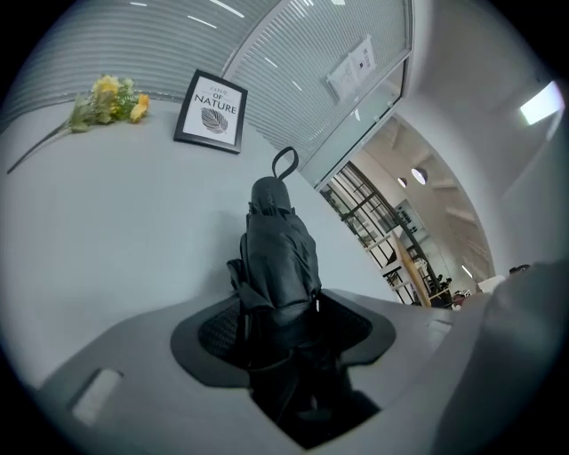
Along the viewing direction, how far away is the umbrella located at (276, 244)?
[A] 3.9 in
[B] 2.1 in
[A]
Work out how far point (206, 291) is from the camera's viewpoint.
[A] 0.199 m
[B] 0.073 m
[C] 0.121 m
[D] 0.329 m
[C]
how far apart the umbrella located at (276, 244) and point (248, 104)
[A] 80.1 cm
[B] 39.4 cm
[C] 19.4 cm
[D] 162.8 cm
[A]
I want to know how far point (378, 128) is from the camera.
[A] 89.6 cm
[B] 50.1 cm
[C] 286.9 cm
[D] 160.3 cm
[D]
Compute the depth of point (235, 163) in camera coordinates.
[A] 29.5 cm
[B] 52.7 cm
[A]
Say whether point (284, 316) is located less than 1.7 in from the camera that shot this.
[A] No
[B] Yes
[A]
